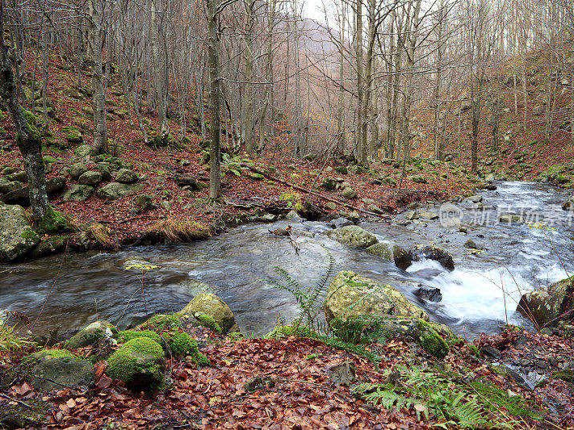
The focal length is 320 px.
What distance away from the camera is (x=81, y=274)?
23.6 feet

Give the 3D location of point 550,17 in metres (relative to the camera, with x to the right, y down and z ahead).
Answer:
(26.86, -20.17, 31.65)

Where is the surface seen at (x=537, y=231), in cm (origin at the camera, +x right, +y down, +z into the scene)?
(855, 55, 1061)

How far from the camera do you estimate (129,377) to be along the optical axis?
283 cm

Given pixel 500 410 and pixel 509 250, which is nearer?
pixel 500 410

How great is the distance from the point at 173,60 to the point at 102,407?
2387cm

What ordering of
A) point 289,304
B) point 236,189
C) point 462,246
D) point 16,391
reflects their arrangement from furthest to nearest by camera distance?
1. point 236,189
2. point 462,246
3. point 289,304
4. point 16,391

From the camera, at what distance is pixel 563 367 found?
157 inches

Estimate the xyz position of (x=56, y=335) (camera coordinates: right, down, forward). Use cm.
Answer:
(-329, 172, 464)

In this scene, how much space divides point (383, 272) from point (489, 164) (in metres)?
29.0

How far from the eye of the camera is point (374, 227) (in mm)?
11541

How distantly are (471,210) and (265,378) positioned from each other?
45.7 ft

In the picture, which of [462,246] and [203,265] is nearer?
[203,265]

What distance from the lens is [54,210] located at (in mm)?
8514

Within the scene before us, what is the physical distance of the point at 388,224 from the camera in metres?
11.9

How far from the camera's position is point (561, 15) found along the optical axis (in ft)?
101

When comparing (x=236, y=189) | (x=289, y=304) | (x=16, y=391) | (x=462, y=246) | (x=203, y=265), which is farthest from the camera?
(x=236, y=189)

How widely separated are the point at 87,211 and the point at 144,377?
27.8 feet

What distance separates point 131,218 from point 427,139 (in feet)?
136

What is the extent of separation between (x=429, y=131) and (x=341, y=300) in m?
43.6

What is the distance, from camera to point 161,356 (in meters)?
3.18

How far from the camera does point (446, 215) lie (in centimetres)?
1324

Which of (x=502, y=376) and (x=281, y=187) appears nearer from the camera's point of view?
(x=502, y=376)
